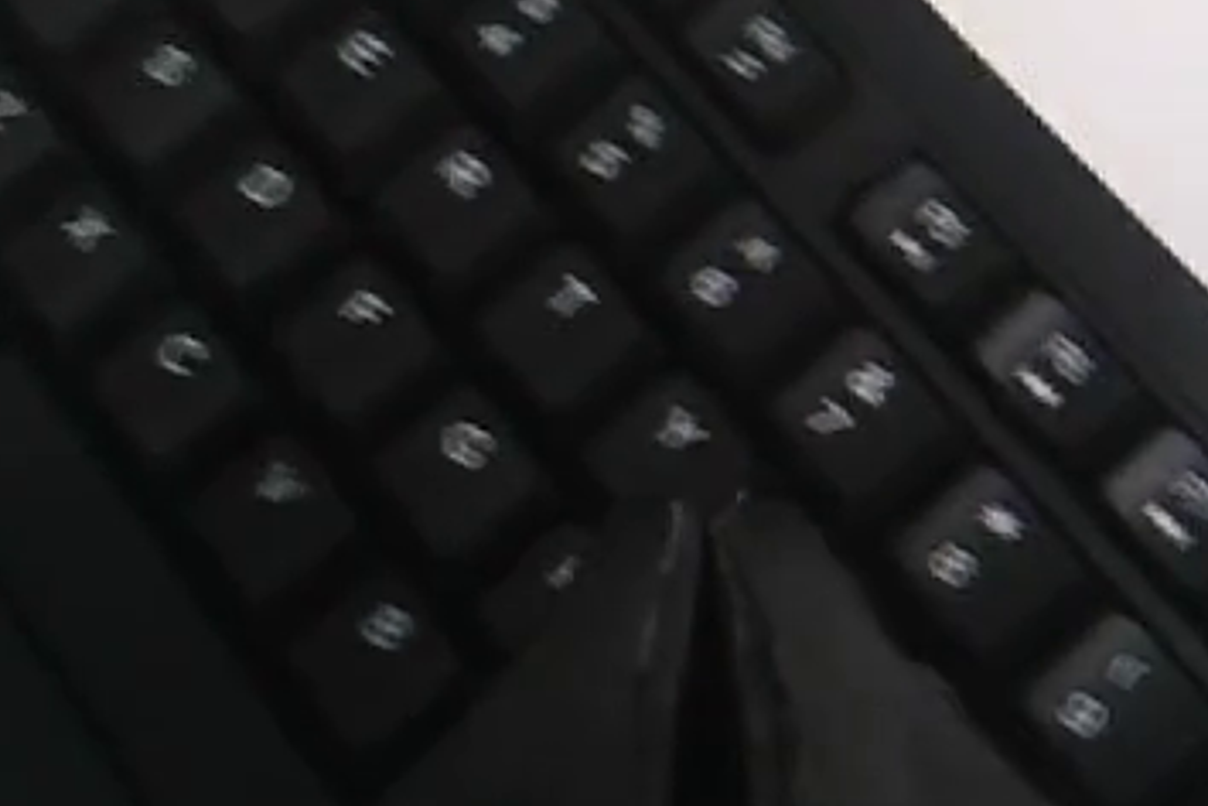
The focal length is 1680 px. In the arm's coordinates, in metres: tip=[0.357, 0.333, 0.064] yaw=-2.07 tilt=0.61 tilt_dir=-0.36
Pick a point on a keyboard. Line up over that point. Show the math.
Keyboard: pixel (261, 128)
Where the gripper would land: (737, 697)
Gap right in the picture ≈ -0.056 m
Gap up in the picture ≈ 0.064 m
Picture right, in the arm's axes = (cos(yaw), sin(yaw)) = (cos(-2.07), sin(-2.07)) = (-0.479, -0.878)
Picture up, in the arm's axes = (-sin(yaw), cos(yaw)) = (0.878, -0.479)
Move = gap right × picture right + gap up × picture up = -0.056 × (-0.479, -0.878) + 0.064 × (0.878, -0.479) = (0.083, 0.019) m
New position = tip + move = (0.357, 0.333) + (0.083, 0.019) = (0.440, 0.352) m
Distance to move = √(0.083² + 0.019²) = 0.085 m
Lined up before moving (within 0.02 m)? 0.085 ≥ 0.02, so no
